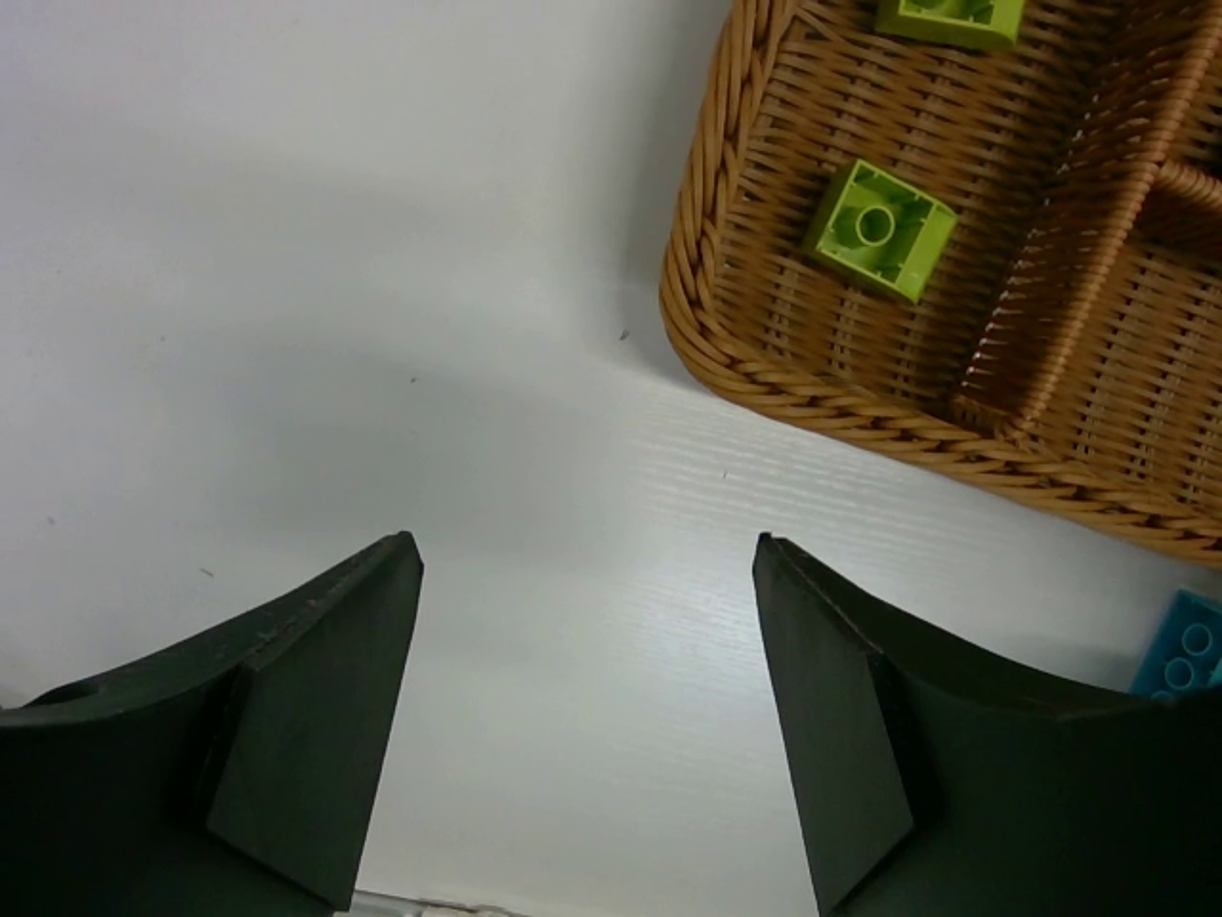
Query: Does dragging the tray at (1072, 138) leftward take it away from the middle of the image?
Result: no
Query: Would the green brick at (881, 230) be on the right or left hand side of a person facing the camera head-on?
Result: left
